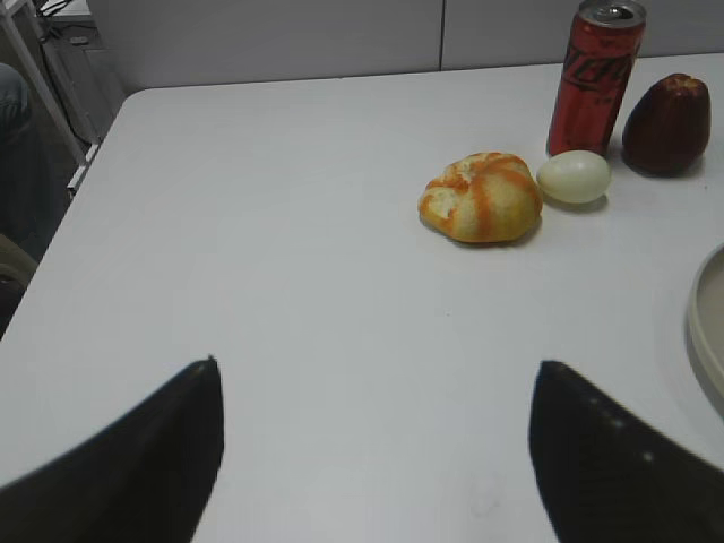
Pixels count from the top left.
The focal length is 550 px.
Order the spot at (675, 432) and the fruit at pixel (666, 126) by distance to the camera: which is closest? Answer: spot at (675, 432)
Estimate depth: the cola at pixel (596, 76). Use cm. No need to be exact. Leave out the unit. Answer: 48
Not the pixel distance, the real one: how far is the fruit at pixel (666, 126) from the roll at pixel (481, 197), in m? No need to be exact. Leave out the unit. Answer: 0.19
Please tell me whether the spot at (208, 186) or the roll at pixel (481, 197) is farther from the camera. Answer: spot at (208, 186)
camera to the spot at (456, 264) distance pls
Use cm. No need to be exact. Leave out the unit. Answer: 47
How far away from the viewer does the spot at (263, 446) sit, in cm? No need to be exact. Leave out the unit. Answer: 36
